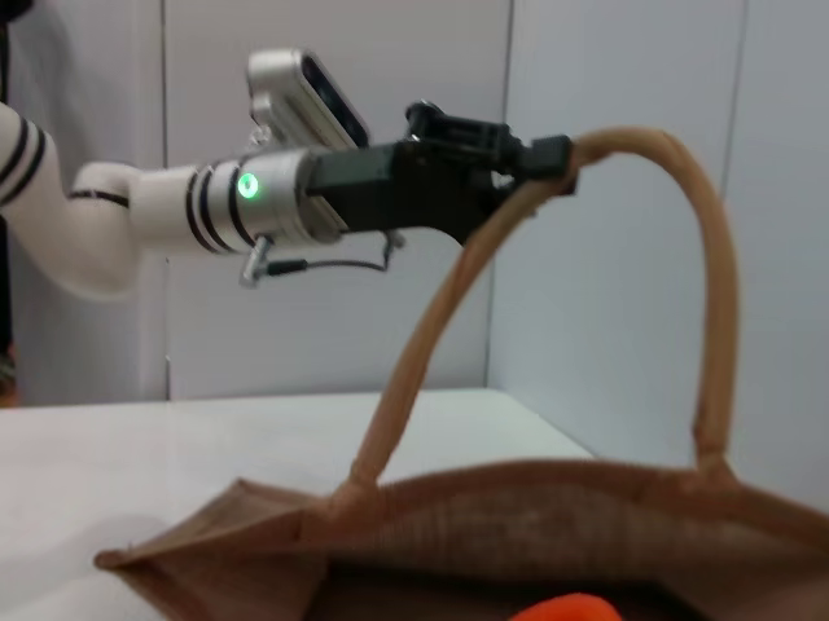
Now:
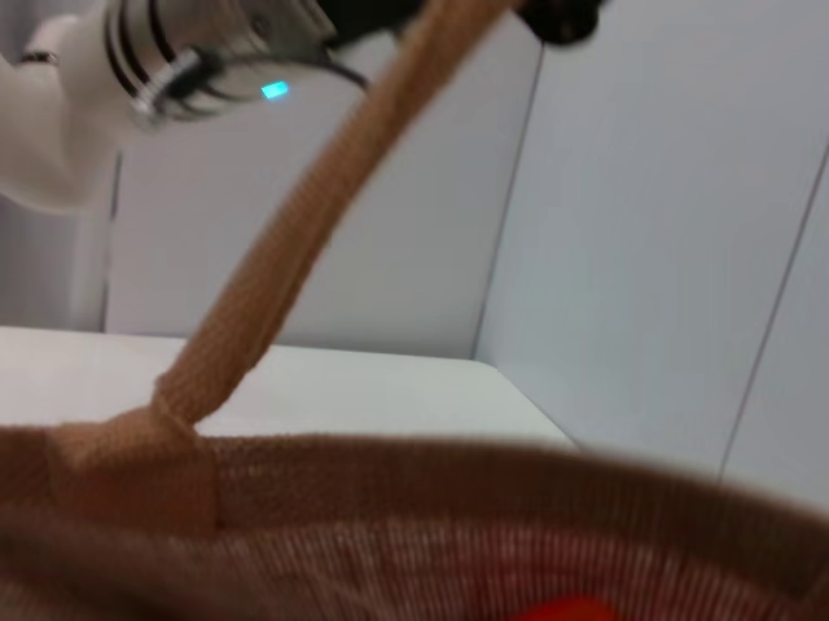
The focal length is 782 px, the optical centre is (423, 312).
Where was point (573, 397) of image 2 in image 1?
[572, 405]
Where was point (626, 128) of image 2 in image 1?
[583, 176]
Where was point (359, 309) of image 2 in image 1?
[381, 355]
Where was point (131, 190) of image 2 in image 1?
[181, 279]
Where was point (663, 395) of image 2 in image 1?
[642, 389]
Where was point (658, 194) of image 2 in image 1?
[615, 226]
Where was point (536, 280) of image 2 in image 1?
[529, 310]
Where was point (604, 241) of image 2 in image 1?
[578, 270]
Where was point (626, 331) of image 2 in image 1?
[606, 342]
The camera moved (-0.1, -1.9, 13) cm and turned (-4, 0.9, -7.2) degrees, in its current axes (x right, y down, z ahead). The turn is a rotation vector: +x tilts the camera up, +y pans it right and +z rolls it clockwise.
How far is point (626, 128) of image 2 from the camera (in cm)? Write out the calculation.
In image 1: (583, 176)
Lens distortion: small
Without the rotation = (583, 176) rotated by (4, -0.9, 7.2) degrees = (592, 140)
Disparity in x = 592 - 626 = -34 px
Pixels from centre = 592 - 423 = 169 px
Depth = (focal length * move right - pixels from centre * move ahead) / disparity = (782 * (-0.1) - 169 * 13) / (-34) = (-78.2 - 2197) / (-34) = -2275.2 / (-34) = 66.9 cm
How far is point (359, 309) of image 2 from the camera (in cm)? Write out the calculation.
In image 1: (381, 355)
Lens distortion: small
Without the rotation = (381, 355) rotated by (4, -0.9, 7.2) degrees = (367, 294)
Disparity in y = 294 - 309 = -15 px
Pixels from centre = 294 - 312 = -18 px
Depth = (focal length * move down - pixels from centre * move ahead) / disparity = (782 * (-1.9) - (-18) * 13) / (-15) = (-1485.8 - (-234)) / (-15) = -1251.8 / (-15) = 83.5 cm
